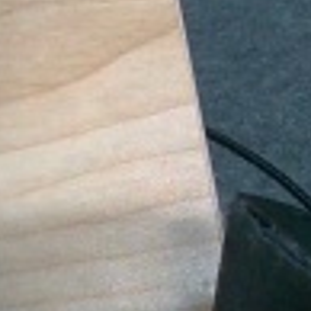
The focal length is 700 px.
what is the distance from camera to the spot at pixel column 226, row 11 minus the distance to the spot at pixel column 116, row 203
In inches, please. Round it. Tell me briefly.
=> 33 inches behind.
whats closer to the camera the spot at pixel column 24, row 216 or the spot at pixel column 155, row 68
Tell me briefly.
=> The spot at pixel column 24, row 216.
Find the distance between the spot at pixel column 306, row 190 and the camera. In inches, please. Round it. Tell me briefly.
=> Roughly 33 inches from the viewpoint.
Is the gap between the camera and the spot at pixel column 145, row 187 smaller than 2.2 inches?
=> no
